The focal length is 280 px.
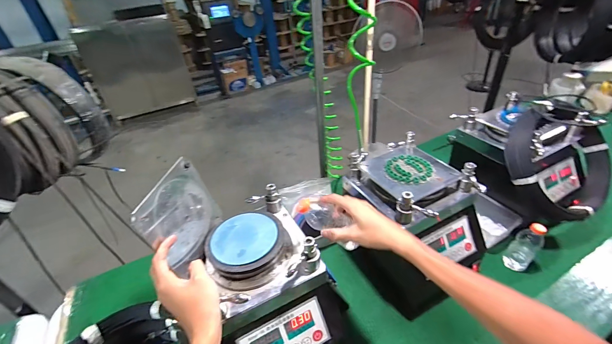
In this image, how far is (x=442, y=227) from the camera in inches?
24.79

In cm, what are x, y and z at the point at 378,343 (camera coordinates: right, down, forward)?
(15.7, 37.1, 61.0)

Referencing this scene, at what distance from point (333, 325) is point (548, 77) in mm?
1642

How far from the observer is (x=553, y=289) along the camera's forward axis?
0.66 m

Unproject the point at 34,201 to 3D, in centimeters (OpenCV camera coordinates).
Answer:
(-121.7, 13.0, 126.8)

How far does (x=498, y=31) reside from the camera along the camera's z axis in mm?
1247

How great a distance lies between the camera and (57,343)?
685 millimetres

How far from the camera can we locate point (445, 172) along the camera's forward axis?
62.9 cm

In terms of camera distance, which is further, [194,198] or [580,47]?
[580,47]

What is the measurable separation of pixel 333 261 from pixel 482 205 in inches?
18.66

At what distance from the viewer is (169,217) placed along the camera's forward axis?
1.548ft

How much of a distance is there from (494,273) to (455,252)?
0.674ft

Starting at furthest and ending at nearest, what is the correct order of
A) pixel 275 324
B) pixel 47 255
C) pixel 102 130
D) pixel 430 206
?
pixel 47 255 > pixel 102 130 > pixel 430 206 > pixel 275 324

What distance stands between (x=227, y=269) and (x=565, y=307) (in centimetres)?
75.4

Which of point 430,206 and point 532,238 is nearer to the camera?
point 430,206

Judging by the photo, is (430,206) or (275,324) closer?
(275,324)

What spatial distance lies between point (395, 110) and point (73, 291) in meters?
2.15

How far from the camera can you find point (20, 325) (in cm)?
74.6

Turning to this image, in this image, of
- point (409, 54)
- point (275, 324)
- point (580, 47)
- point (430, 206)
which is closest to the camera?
point (275, 324)

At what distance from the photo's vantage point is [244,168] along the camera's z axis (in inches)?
111.72

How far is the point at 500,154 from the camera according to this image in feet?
2.43

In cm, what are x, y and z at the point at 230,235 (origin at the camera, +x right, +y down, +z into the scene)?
(-14.4, 12.2, 54.0)

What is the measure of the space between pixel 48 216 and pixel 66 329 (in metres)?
0.89
